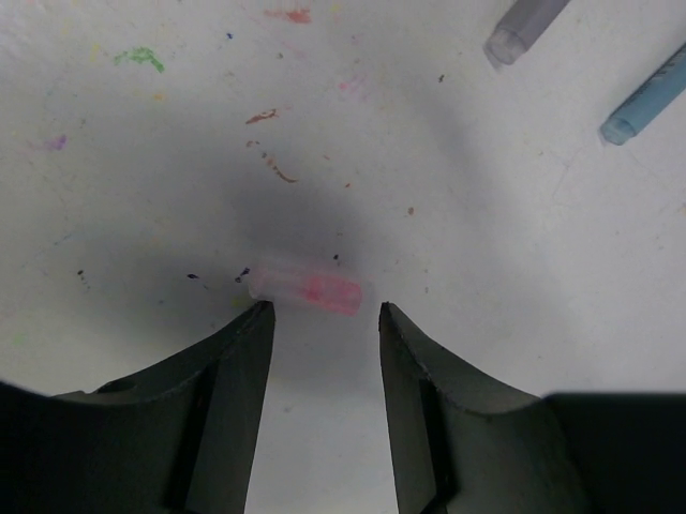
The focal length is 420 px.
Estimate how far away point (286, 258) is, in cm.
14.3
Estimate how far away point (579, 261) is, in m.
0.203
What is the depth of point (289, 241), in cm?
14.0
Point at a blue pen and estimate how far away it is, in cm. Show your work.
Position in the image: (666, 85)
Edges: (640, 86), (662, 109)
Span in pixels = √((662 − 640)² + (109 − 86)²) = 32 px
Real span ≈ 1.2 cm
Depth = focal length × real span ÷ span in pixels = 420 × 1.2 ÷ 32 = 15.8 cm
